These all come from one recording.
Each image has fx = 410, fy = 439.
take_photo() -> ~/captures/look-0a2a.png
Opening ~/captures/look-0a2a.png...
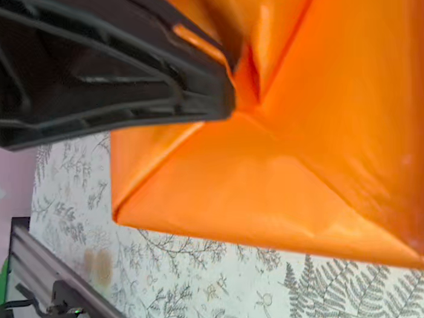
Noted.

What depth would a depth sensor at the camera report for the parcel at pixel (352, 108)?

8.1 centimetres

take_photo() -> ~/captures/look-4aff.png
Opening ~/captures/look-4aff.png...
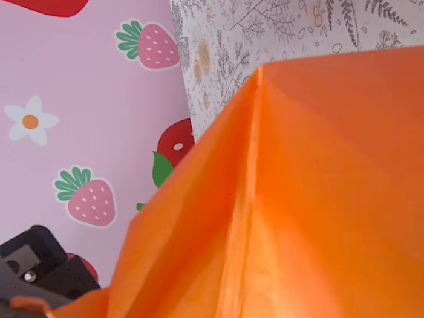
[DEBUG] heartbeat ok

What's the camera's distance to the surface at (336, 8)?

25.6 centimetres

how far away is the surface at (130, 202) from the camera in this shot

67.9 centimetres

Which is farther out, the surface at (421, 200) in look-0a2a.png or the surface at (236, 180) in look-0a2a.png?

the surface at (236, 180) in look-0a2a.png

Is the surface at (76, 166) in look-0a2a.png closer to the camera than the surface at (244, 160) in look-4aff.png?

no

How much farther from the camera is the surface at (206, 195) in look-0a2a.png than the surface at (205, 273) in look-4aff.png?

3.2 centimetres

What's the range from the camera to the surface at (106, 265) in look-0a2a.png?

48.3 centimetres

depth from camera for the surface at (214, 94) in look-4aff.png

50.9 centimetres

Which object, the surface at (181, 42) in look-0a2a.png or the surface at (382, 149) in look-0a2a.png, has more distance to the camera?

the surface at (181, 42) in look-0a2a.png

